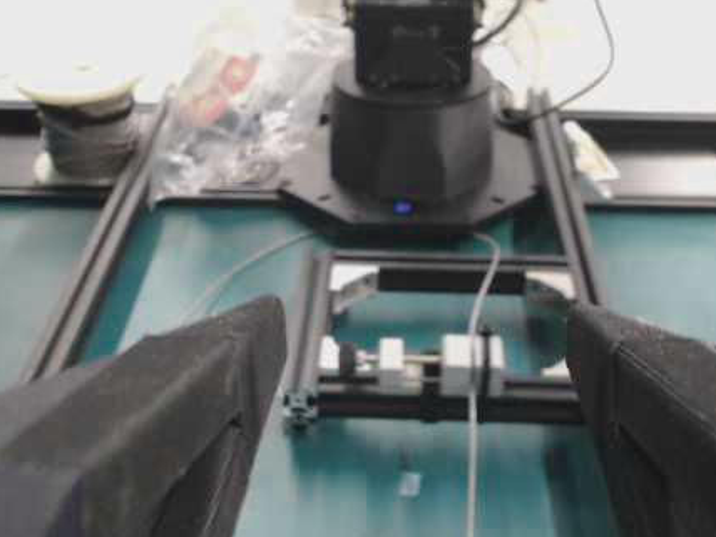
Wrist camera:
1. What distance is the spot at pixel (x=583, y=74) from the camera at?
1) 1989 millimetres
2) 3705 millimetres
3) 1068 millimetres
3) 1068 millimetres
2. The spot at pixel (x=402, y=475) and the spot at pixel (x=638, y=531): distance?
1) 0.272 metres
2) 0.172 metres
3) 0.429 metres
3) 0.429 metres
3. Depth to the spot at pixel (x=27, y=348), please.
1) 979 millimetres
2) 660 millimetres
2) 660 millimetres
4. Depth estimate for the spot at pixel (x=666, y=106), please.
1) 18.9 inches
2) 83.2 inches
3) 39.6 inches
3) 39.6 inches
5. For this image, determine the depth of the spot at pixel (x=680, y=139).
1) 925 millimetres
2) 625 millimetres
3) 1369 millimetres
1) 925 millimetres
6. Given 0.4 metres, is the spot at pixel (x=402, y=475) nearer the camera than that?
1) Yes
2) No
2) No
